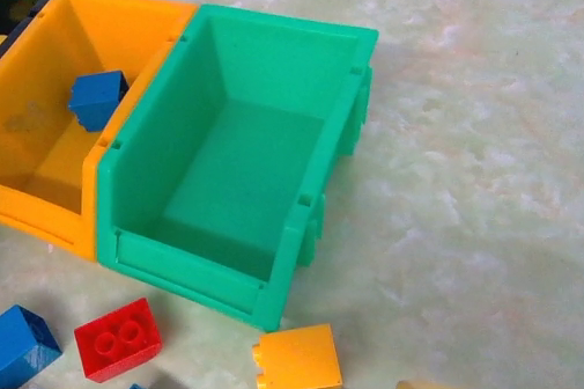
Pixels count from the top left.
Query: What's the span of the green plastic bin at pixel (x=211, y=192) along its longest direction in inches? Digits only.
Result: 7.2
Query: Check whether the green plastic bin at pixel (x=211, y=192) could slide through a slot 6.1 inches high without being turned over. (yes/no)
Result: yes
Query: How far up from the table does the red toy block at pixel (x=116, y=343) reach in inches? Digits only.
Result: 0.9
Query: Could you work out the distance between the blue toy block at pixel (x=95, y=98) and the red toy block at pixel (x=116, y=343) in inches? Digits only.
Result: 7.4
